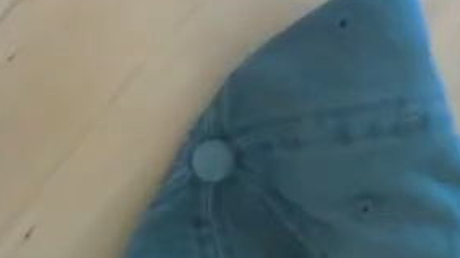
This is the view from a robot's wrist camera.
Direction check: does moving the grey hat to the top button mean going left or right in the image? Left
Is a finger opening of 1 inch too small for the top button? Nope
